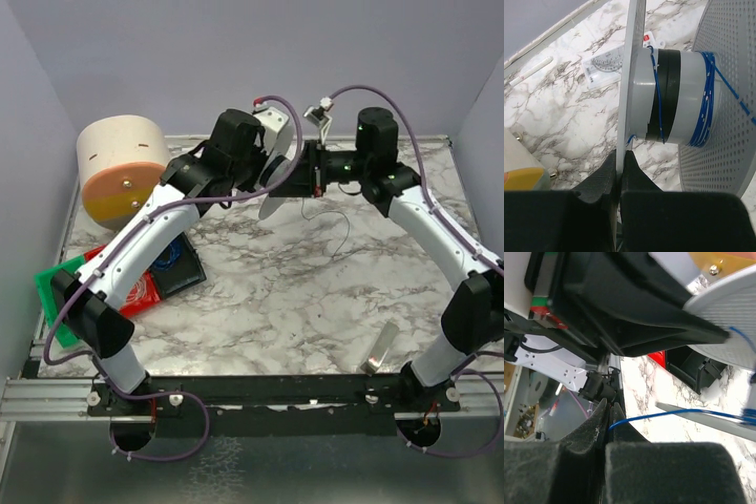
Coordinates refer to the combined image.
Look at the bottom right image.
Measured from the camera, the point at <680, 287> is 128 mm away.
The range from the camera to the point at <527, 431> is 2249 mm.
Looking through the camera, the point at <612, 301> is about 95 mm away.
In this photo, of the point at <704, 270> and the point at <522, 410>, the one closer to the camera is the point at <704, 270>.
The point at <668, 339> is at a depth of 159 mm.
